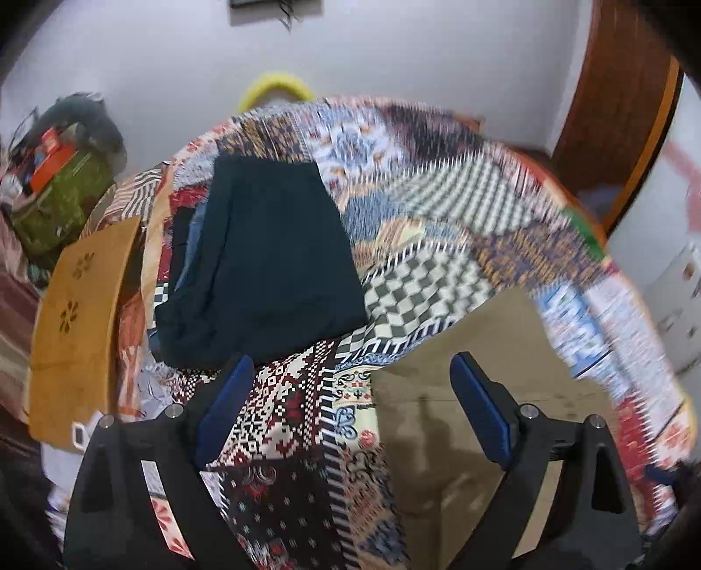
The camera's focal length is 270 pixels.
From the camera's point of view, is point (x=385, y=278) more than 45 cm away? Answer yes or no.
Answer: no
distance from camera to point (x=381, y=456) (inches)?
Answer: 6.4 in
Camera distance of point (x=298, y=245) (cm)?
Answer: 34.0 cm
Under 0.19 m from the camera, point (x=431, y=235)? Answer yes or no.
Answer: no
